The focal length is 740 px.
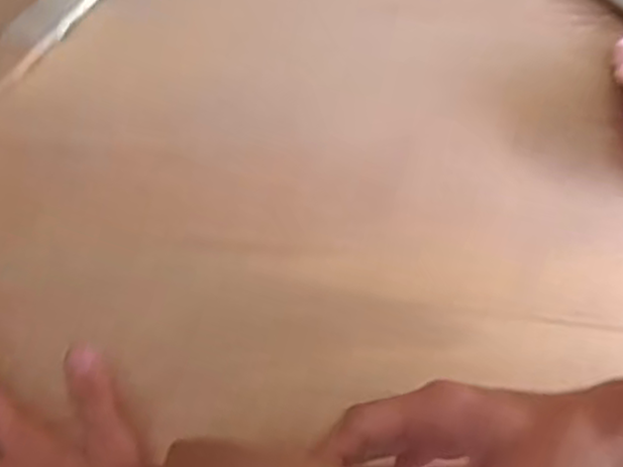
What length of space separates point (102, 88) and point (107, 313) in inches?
5.87

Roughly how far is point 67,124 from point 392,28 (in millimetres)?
221

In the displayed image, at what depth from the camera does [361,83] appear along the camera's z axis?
49.4 centimetres

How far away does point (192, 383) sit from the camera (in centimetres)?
41.5

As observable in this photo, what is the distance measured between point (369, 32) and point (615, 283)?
8.91 inches

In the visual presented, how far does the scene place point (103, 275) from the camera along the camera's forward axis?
0.434 metres

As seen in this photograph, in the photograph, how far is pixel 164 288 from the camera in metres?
0.436

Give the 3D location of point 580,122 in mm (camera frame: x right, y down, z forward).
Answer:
(174, -71, 495)

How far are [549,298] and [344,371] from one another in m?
0.131

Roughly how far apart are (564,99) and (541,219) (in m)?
0.091

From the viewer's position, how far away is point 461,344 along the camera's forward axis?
1.421 feet

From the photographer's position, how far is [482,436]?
321 mm

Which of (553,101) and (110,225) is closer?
(110,225)

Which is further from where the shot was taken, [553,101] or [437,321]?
[553,101]

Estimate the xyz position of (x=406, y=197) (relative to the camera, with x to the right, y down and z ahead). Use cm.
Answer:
(5.9, -2.2, 46.5)

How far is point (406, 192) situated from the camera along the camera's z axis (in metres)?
0.466

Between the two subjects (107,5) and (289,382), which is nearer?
(289,382)

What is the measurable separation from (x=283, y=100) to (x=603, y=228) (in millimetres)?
215

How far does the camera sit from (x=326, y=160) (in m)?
0.473

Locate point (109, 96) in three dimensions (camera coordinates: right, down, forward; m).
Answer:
(-0.128, -0.087, 0.478)

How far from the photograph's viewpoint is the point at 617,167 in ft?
1.573
